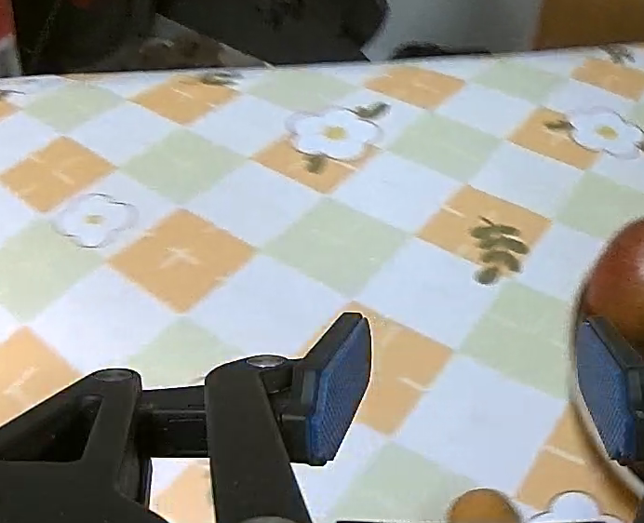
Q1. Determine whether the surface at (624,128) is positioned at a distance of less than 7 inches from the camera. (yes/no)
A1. No.

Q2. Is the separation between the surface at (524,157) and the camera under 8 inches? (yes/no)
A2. No.

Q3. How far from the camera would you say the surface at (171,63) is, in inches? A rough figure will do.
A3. 53 inches.

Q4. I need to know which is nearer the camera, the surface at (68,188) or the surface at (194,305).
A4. The surface at (194,305).

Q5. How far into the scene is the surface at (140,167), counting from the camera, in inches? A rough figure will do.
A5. 16 inches.

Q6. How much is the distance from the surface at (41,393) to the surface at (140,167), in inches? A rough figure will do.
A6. 6 inches.

